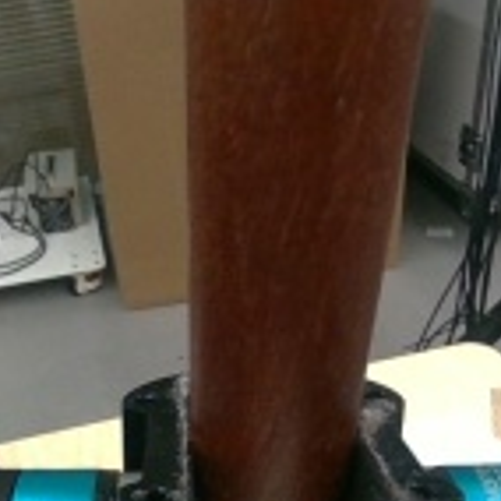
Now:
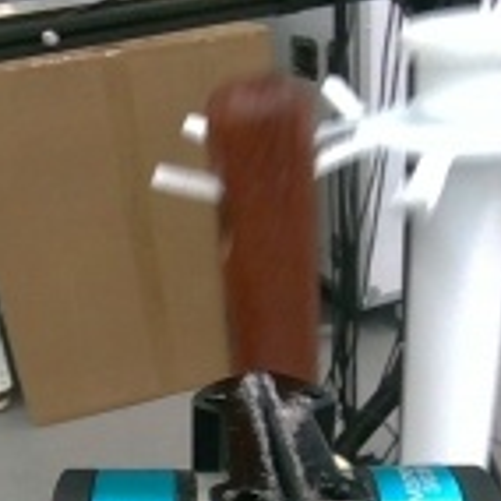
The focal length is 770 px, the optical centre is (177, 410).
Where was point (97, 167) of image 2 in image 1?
hidden
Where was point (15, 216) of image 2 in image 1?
[125, 79]
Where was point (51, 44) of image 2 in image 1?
out of view
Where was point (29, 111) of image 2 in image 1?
out of view
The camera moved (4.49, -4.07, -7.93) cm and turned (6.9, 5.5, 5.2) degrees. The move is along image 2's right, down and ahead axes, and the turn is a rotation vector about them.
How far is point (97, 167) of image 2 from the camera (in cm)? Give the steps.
In image 1: hidden, so can't triangulate
Estimated depth ≈ 177.0 cm
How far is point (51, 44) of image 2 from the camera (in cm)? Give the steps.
In image 1: out of view, so can't triangulate
Estimated depth ≈ 104.9 cm
